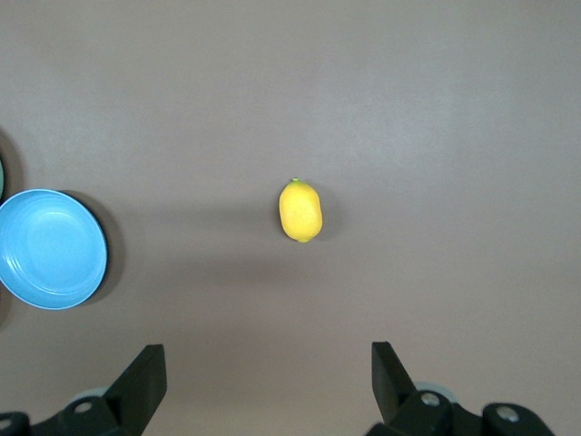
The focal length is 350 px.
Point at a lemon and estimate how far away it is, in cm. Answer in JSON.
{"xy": [300, 203], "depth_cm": 47.7}
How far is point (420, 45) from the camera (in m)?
0.491
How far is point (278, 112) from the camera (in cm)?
52.0
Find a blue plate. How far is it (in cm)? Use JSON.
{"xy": [53, 245], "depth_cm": 57.3}
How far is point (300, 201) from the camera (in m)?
0.477
